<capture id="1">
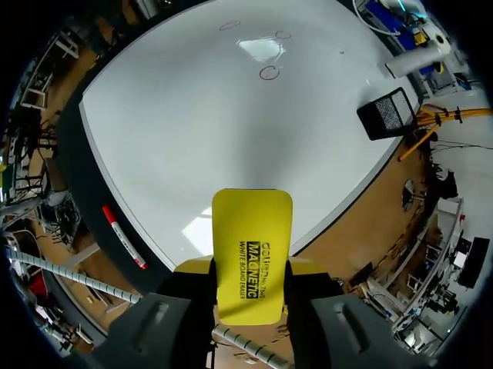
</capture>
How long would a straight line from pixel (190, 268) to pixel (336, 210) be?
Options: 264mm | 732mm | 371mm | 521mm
264mm
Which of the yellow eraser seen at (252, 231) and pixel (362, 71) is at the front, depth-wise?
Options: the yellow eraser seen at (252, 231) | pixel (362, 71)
the yellow eraser seen at (252, 231)
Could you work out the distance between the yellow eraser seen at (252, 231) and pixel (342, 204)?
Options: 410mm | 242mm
242mm
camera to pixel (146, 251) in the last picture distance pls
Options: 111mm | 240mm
240mm
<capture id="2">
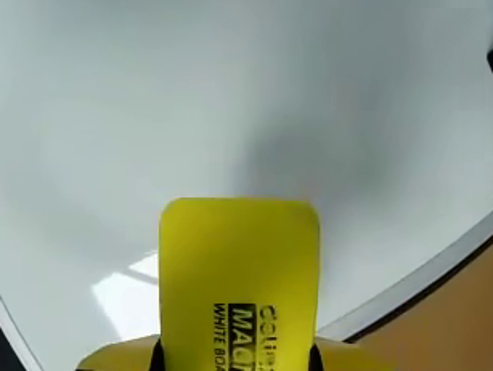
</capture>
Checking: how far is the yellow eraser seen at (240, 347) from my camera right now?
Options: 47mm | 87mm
87mm
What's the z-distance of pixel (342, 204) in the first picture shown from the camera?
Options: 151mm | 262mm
262mm
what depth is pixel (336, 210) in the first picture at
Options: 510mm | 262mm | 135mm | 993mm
262mm
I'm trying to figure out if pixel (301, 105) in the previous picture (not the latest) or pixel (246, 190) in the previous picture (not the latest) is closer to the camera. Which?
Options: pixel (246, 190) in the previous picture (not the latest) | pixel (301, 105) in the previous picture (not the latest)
pixel (246, 190) in the previous picture (not the latest)
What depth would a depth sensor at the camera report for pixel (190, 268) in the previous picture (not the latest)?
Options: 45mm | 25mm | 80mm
80mm
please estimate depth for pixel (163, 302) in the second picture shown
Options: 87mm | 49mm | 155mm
87mm
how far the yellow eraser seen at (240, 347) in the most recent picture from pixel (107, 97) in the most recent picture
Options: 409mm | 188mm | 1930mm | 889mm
188mm
